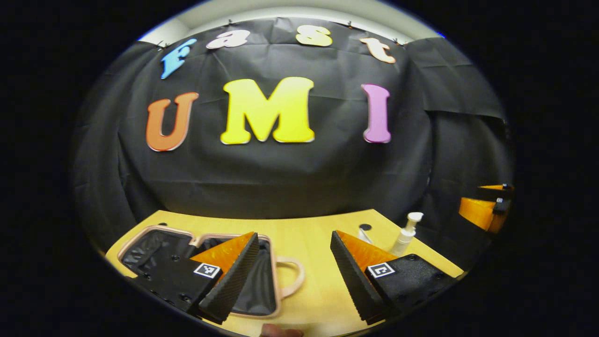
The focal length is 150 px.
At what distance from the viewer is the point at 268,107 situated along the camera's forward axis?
1.602ft

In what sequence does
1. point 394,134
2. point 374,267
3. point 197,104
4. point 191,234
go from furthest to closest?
point 394,134 → point 197,104 → point 191,234 → point 374,267

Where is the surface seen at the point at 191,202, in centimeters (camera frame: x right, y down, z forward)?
(-46.6, 15.1, 51.8)

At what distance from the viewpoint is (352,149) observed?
55.7 cm

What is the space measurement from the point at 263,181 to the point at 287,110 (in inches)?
12.09

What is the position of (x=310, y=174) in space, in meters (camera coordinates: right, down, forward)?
(0.045, 0.011, 0.551)

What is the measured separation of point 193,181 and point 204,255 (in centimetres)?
55.7

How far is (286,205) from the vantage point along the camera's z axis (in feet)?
1.88

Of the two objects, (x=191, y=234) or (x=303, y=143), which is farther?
(x=303, y=143)

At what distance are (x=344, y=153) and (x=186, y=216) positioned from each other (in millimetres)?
745

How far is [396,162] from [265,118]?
2.003 feet

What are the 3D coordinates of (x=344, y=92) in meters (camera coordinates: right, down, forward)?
(0.188, -0.369, 0.514)

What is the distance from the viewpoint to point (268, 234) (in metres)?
0.47

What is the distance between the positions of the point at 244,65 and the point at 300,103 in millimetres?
324

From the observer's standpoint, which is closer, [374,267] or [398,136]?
[374,267]

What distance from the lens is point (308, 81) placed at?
48.7 cm

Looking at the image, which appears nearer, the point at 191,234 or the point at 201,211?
the point at 191,234

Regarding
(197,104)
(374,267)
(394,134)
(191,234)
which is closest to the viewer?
(374,267)

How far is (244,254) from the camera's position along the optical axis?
0.09 meters

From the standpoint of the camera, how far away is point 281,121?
19.85 inches

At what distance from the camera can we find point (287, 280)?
270mm

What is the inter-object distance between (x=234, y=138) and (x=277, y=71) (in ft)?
1.14

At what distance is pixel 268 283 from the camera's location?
0.22 metres
